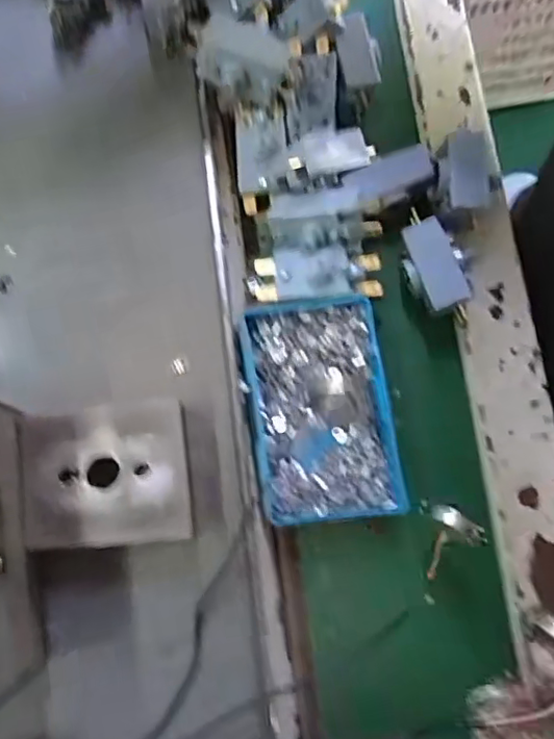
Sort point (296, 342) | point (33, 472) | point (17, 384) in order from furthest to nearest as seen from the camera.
point (296, 342), point (17, 384), point (33, 472)

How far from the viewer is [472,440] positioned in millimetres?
344

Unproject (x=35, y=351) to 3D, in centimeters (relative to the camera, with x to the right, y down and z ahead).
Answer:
(-13.6, -1.0, 30.5)

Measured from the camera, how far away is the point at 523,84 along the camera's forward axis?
1151 millimetres

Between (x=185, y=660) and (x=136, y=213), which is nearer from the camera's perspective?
(x=185, y=660)

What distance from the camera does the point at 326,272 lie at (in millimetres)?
330

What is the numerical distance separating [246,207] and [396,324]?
111mm

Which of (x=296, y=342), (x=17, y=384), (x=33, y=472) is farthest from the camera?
(x=296, y=342)

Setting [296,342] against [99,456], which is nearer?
[99,456]

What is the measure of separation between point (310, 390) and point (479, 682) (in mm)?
166

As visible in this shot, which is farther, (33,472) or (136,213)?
(136,213)

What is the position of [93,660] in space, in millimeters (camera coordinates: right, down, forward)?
(-92, 146, 270)

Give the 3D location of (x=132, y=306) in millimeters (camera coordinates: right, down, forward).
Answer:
(-85, -35, 325)

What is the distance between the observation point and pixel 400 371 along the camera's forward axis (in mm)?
353

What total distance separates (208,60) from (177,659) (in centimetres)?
31.9

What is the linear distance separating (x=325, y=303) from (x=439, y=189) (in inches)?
3.64

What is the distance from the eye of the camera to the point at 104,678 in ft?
0.881

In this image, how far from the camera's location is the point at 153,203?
0.337m

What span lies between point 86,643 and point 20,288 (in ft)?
0.640

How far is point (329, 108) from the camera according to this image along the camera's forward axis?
34.9 centimetres

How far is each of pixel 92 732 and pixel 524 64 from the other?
1179 millimetres

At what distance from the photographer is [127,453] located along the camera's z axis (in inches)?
10.64

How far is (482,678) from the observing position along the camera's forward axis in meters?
0.310
